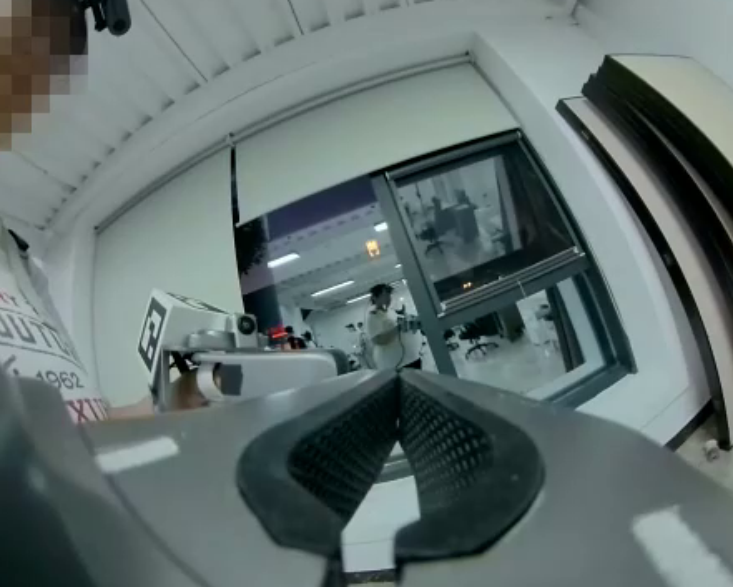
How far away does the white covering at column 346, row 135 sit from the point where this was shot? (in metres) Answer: Around 1.224 m.
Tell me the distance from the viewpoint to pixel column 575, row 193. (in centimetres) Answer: About 89.0 cm.
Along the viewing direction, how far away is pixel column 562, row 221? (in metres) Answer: Somewhere near 1.004 m.
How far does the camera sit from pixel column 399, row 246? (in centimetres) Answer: 112.6 cm, roughly.
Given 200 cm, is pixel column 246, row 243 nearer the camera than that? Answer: yes
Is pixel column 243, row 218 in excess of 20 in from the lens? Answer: yes
